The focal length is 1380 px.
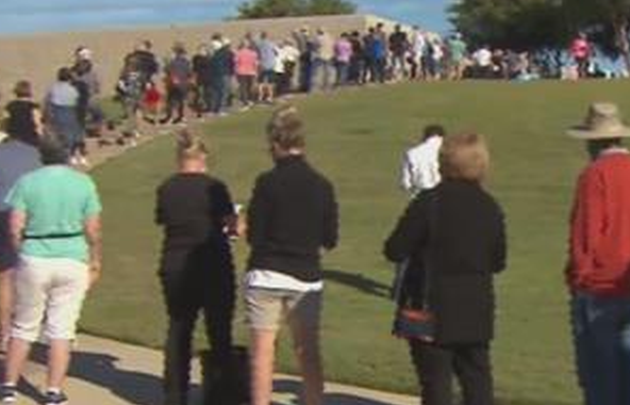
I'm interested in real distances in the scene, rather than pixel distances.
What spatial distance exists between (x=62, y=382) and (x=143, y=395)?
1.75 ft

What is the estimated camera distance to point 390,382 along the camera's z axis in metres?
9.22

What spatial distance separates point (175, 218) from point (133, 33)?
38.1 metres

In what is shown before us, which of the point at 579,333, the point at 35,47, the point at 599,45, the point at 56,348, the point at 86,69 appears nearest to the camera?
the point at 579,333

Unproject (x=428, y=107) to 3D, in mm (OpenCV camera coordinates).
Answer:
(2461, -2047, 29746)

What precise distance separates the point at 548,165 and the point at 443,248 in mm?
16352

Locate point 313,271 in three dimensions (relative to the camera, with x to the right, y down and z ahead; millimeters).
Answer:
(-5, 376, 7509)

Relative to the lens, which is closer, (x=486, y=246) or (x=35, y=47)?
(x=486, y=246)

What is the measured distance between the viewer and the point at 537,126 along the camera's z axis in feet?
87.6

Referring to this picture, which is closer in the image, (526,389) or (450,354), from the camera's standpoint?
(450,354)

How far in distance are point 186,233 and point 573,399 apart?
2663 mm

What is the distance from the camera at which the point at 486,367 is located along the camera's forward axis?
22.4 feet

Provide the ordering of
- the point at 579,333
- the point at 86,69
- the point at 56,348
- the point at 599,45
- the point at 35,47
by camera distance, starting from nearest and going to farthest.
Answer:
the point at 579,333 < the point at 56,348 < the point at 86,69 < the point at 35,47 < the point at 599,45

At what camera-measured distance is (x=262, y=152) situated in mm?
24165

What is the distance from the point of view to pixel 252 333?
7546mm

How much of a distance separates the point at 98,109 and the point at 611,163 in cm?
1855

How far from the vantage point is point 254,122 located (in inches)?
1113

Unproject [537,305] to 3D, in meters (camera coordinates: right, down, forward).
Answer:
(2.00, 0.93, 12.35)

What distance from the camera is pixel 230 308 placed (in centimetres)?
838

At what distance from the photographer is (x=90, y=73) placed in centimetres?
2294

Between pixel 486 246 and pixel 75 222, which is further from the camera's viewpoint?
pixel 75 222

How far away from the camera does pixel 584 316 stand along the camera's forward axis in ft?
21.8

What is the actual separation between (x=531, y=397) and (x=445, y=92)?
24326 mm
